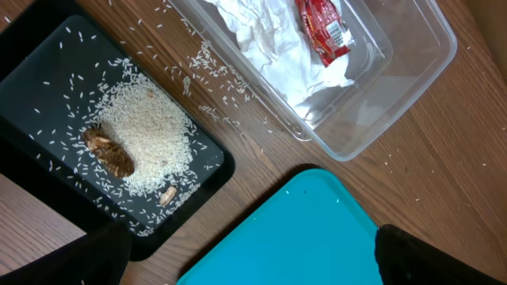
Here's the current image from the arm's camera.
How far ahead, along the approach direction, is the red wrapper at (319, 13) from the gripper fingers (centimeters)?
27.9 centimeters.
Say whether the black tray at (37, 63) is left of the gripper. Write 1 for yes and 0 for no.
1
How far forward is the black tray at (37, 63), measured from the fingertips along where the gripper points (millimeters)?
About 220 millimeters, forward only.
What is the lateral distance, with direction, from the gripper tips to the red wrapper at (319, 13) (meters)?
0.078 meters right, roughly.
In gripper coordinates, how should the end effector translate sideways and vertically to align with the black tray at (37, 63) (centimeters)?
It's 24.0 centimeters left and 2.8 centimeters up in the gripper's frame.
